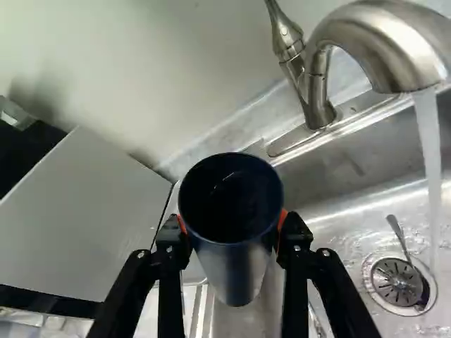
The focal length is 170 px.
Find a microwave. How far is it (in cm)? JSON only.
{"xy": [85, 217], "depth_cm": 35.4}
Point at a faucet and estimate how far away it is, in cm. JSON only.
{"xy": [380, 44], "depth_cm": 10.4}
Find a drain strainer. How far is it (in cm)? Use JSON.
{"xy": [396, 282], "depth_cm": 31.1}
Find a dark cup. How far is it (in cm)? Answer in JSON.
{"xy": [232, 265], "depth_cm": 10.8}
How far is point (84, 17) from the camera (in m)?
0.314
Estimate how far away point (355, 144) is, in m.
0.320
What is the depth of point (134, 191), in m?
0.461
